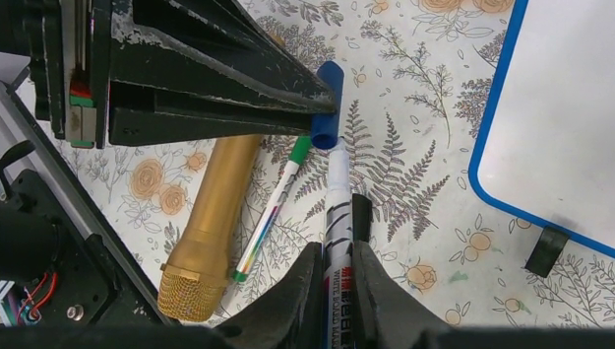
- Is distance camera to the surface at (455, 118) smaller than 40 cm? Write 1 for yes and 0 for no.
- 1
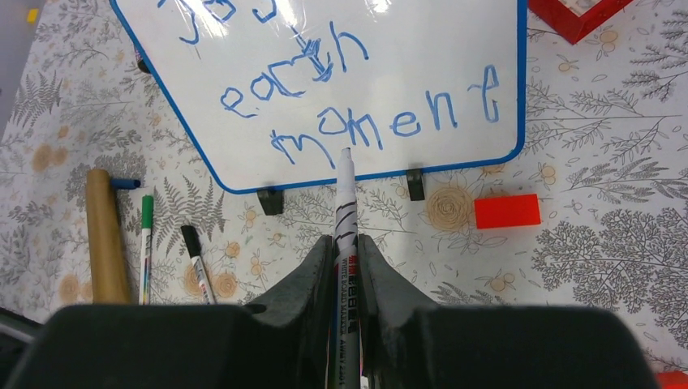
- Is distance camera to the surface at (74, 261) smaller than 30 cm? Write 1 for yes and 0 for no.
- 0
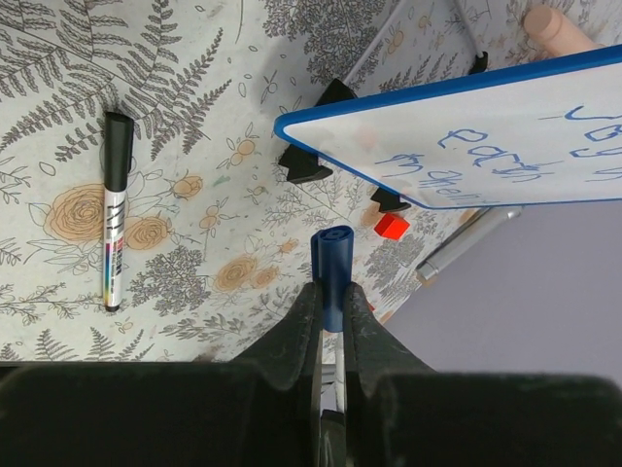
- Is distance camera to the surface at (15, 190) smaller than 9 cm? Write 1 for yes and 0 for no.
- 0
